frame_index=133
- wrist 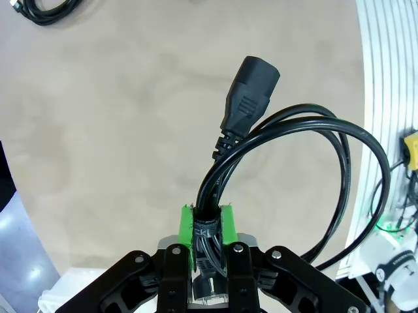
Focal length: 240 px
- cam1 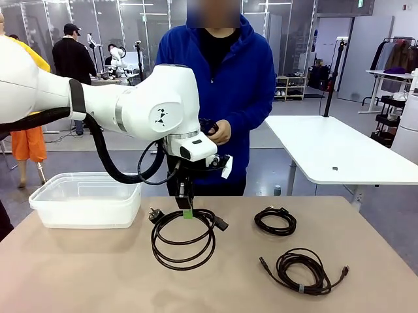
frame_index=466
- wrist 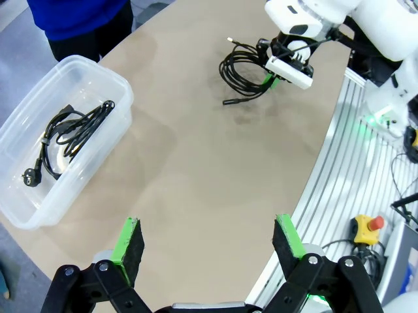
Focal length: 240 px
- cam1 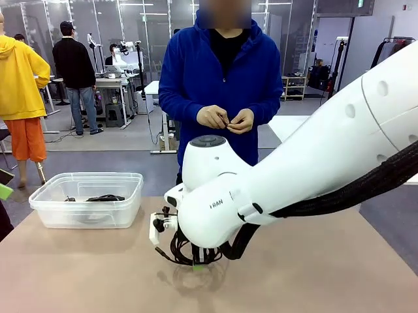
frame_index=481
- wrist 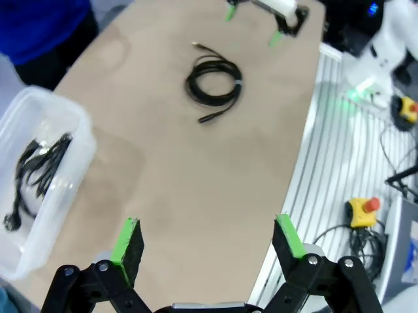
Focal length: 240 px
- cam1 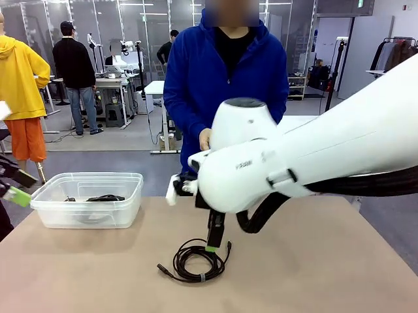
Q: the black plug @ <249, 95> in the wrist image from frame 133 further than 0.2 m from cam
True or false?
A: false
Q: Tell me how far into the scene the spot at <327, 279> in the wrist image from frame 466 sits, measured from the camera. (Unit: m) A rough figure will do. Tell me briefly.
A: About 0.09 m.
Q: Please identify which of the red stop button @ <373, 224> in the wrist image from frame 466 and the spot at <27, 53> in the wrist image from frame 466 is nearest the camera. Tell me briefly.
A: Looks like the red stop button @ <373, 224> in the wrist image from frame 466.
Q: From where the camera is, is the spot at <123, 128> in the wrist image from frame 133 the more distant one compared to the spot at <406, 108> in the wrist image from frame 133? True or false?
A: false
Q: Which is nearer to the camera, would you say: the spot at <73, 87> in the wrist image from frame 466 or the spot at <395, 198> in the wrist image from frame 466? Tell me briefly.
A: It's the spot at <73, 87> in the wrist image from frame 466.
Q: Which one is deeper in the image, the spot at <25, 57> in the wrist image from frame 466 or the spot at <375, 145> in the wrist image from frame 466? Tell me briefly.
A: The spot at <25, 57> in the wrist image from frame 466 is farther.
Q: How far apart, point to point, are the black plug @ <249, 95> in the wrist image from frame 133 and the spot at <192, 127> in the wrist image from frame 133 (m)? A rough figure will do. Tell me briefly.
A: 0.18 m or so.
